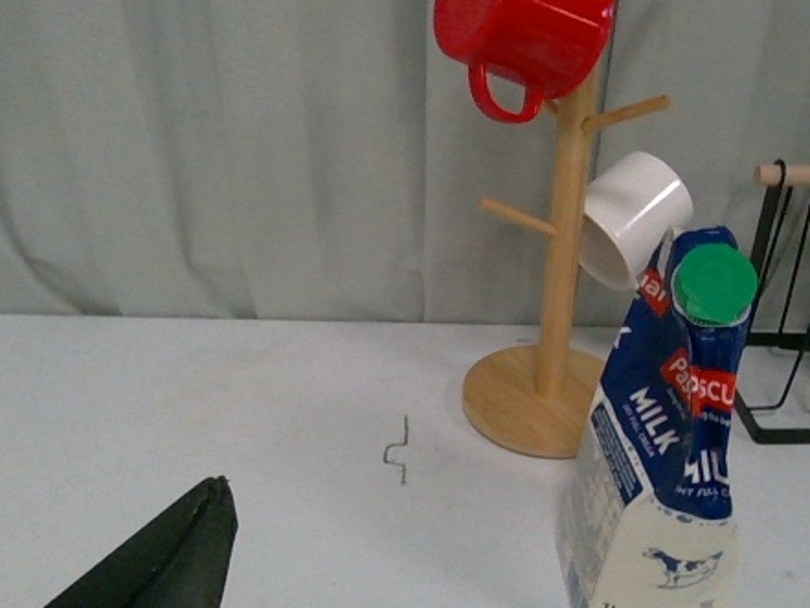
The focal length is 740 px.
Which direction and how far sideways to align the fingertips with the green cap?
right: 9.3 centimeters
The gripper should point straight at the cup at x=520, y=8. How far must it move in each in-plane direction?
right: 2.4 centimeters and up: 2.7 centimeters
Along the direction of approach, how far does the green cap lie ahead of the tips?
17.5 centimeters
